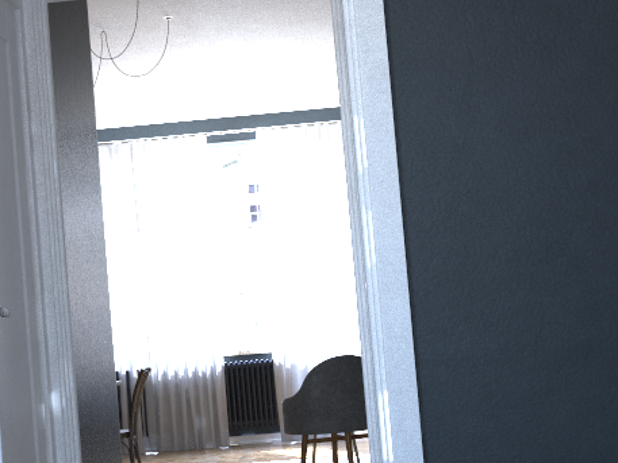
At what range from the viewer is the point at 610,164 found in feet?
10.0

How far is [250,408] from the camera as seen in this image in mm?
10481

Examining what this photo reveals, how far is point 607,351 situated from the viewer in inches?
119

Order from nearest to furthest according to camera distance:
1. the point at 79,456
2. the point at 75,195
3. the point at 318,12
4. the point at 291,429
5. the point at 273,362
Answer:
the point at 79,456 < the point at 75,195 < the point at 291,429 < the point at 318,12 < the point at 273,362

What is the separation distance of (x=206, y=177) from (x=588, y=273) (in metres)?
7.78

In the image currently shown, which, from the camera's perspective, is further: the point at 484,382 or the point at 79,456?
the point at 79,456

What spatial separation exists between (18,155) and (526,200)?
1696 millimetres

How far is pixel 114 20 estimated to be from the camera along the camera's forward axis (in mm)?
7499

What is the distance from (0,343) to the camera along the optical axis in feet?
11.4

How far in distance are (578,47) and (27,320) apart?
1.88m

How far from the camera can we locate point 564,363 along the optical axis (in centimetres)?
302

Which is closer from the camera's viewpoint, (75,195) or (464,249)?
(464,249)

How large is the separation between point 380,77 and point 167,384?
7765mm

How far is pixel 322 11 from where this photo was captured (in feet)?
25.4

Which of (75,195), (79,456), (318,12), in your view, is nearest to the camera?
(79,456)

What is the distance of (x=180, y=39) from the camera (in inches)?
320

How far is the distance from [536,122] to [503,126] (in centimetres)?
8

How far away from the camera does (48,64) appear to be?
407 cm

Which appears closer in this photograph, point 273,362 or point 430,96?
point 430,96

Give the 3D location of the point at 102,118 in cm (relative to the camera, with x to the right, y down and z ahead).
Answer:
(-184, -101, 1063)

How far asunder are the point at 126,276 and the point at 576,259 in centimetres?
785

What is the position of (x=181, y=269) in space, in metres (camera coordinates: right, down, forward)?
(-1.12, 0.34, 10.54)

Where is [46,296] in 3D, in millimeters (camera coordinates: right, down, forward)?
(-877, 217, 3964)
